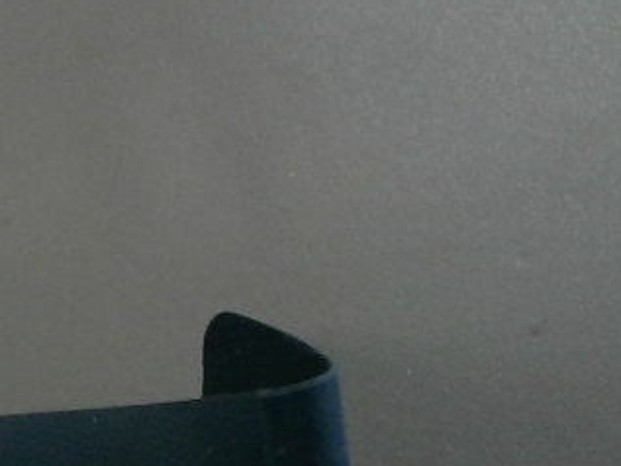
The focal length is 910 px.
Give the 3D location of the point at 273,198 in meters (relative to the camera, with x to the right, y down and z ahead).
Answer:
(-0.009, -0.008, 0.212)

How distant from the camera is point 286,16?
0.222 m

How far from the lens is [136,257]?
0.216 meters

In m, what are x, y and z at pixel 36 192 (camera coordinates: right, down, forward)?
(-0.069, -0.010, 0.224)

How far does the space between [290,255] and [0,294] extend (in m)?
0.074

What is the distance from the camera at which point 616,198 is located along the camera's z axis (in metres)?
0.199

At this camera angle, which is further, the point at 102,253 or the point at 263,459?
the point at 102,253

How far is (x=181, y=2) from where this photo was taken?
8.96 inches

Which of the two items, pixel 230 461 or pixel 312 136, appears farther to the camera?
pixel 312 136

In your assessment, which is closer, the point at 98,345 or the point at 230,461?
the point at 230,461

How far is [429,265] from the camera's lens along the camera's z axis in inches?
7.99

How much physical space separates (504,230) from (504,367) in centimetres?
2.9

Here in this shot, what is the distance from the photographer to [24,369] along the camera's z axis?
0.704 feet

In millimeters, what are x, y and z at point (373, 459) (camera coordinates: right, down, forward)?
(13, 48, 197)

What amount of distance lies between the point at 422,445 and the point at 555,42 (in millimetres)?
94

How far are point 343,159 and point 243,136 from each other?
0.025m

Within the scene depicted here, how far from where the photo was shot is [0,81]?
0.763 feet

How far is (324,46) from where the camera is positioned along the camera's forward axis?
218mm

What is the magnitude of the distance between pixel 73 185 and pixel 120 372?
0.049m

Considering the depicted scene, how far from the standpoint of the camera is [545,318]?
0.197m

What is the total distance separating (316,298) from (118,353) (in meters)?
0.049
